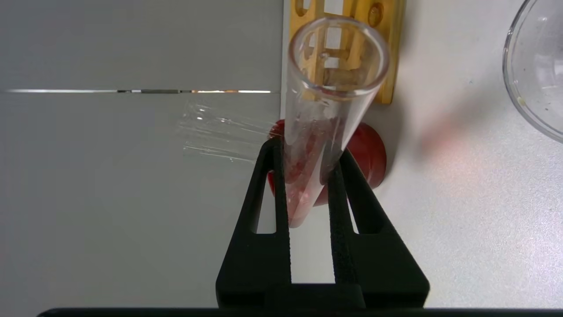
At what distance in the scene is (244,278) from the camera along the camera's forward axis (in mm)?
70

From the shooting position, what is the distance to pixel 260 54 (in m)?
0.411

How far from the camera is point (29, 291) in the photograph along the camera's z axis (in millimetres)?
369

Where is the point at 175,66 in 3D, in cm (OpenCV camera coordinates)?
(-13.5, -11.8, 37.0)

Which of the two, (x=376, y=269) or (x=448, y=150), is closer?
(x=376, y=269)

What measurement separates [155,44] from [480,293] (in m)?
0.410

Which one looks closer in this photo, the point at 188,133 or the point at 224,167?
the point at 188,133

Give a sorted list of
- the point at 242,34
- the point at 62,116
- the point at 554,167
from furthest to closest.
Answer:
the point at 242,34, the point at 62,116, the point at 554,167

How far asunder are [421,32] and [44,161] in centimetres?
42.5

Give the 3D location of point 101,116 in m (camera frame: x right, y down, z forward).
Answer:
(-0.221, -0.050, 0.351)

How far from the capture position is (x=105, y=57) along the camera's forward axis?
337mm

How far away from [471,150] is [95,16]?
39.7cm

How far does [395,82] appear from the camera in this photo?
0.244 meters

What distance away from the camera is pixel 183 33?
0.363m

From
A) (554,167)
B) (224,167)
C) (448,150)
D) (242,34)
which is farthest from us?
(224,167)

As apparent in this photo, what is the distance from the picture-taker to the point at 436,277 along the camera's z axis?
0.224 metres

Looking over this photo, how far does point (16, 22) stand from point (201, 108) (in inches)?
8.23

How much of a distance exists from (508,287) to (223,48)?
15.09 inches

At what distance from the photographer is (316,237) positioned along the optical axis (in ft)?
1.260

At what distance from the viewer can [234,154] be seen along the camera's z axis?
435 millimetres

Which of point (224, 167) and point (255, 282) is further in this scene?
point (224, 167)

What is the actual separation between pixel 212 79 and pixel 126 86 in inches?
4.26

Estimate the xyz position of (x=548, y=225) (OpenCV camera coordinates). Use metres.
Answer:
(0.152, 0.039, 0.158)
